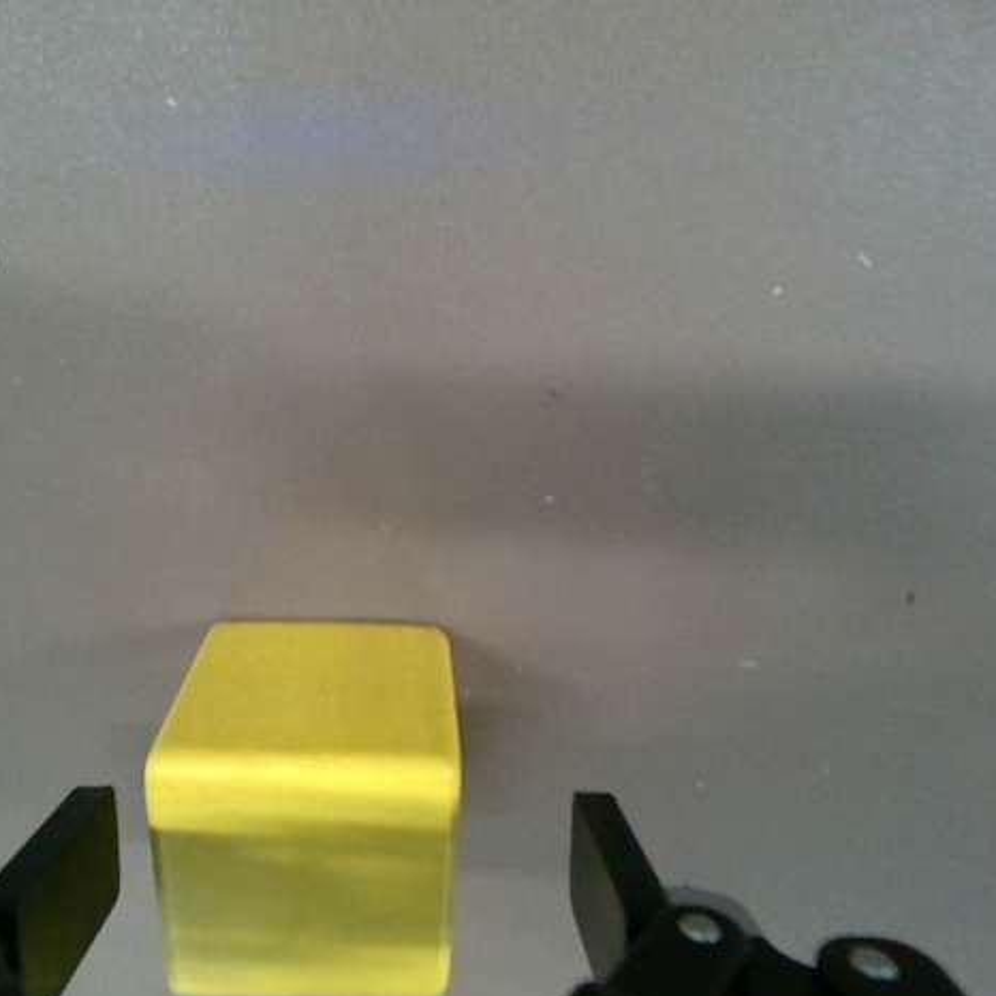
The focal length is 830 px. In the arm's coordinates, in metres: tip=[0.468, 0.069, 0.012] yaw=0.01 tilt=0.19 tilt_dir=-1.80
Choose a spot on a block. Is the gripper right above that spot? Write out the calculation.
Block: pixel (306, 823)
Spot straight below the gripper: (352, 817)
Offset right in the image ≈ -0.004 m
Offset up in the image ≈ 0.025 m
Image right, in the arm's axes = (cos(yaw), sin(yaw)) = (cos(0.01), sin(0.01)) = (1.000, 0.010)
Image up, in the arm's axes = (-sin(yaw), cos(yaw)) = (-0.010, 1.000)
Move = offset right × image right + offset up × image up = -0.004 × (1.000, 0.010) + 0.025 × (-0.010, 1.000) = (-0.004, 0.025) m
Target = tip + move = (0.468, 0.069) + (-0.004, 0.025) = (0.464, 0.094) m
Length of the move = √((-0.004)² + 0.025²) = 0.025 m
Lined up (within 0.02 m)? 0.025 ≥ 0.02, so no
